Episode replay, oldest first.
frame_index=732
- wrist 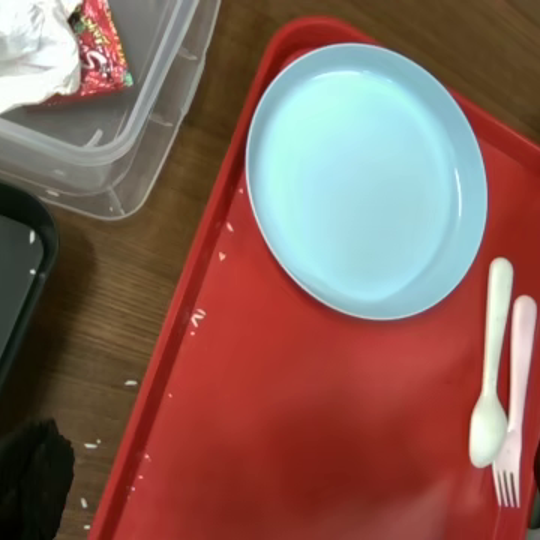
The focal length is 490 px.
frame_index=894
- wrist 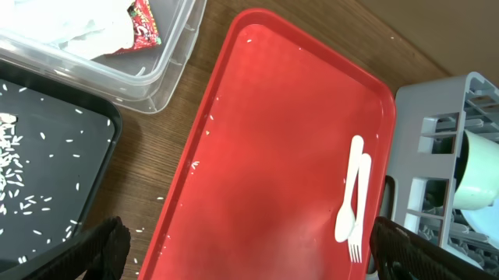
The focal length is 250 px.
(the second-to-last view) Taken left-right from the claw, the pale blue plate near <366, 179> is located 4 centimeters to the right.
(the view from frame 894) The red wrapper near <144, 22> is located 25 centimeters from the end effector's fingertips.
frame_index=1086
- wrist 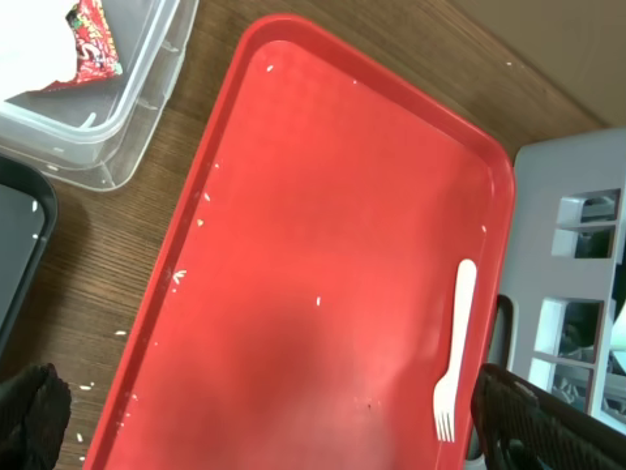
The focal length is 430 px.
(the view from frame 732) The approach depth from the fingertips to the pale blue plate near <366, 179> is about 26 centimeters.
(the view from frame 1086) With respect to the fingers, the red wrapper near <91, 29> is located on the left.
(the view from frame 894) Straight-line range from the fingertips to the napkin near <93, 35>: 25 centimeters.
